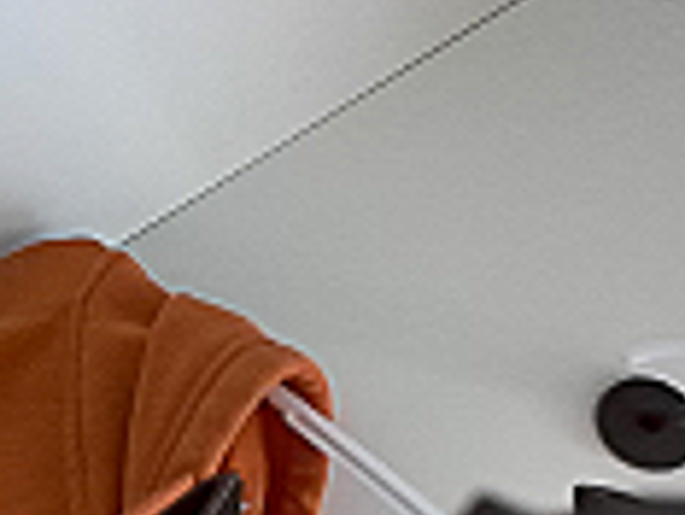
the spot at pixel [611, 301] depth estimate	292 millimetres
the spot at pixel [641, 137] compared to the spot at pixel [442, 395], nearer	the spot at pixel [442, 395]
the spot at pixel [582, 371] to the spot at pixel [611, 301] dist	43 millimetres
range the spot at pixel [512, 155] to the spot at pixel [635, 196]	71 millimetres
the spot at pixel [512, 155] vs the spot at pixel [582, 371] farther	the spot at pixel [512, 155]
